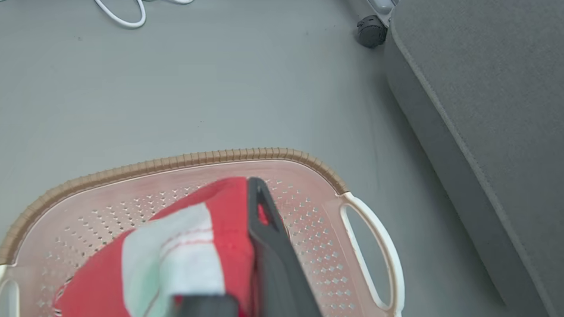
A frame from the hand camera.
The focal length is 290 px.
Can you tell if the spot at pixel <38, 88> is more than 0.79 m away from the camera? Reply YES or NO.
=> NO.
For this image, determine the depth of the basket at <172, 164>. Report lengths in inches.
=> Maybe 9.6 in.
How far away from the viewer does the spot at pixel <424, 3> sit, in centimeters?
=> It's 43.2 cm away.
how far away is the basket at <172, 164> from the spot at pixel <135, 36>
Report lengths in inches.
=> It comes to 14.1 in.
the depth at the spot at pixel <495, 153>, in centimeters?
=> I'd say 36.9 cm.
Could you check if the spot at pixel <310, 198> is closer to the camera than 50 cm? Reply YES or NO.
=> YES.
